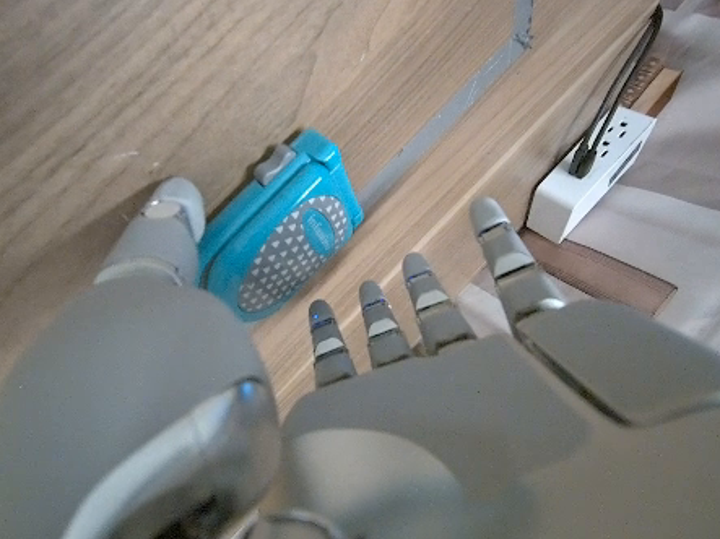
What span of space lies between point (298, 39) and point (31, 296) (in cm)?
13.7

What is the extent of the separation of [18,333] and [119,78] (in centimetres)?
9.5

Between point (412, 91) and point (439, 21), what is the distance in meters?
0.034

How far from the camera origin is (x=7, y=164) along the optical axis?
0.313ft

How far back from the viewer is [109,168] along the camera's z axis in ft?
0.384

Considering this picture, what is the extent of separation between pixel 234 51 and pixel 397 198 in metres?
0.163

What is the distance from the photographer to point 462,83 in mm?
253

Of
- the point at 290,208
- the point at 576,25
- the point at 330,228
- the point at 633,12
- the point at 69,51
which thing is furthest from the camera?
the point at 633,12

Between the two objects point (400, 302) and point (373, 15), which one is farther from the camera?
point (400, 302)

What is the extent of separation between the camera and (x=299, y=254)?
0.574 feet

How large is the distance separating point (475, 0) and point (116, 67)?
19.8cm

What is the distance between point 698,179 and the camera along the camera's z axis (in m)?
0.473

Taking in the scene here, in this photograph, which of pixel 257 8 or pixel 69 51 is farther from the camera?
pixel 257 8

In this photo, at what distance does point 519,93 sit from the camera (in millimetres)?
326

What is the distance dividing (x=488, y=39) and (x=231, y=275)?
22.0cm

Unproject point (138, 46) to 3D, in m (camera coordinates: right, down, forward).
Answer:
(-0.070, -0.065, 0.106)

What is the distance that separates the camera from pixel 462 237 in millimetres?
417

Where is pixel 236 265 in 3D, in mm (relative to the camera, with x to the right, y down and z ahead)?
(-54, -2, 150)

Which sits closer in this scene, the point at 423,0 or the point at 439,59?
the point at 423,0

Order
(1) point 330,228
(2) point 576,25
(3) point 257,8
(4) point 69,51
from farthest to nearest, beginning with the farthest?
1. (2) point 576,25
2. (1) point 330,228
3. (3) point 257,8
4. (4) point 69,51

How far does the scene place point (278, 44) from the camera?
0.141 m

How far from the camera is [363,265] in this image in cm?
28.9

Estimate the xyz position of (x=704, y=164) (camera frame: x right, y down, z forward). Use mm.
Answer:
(401, -114, 479)
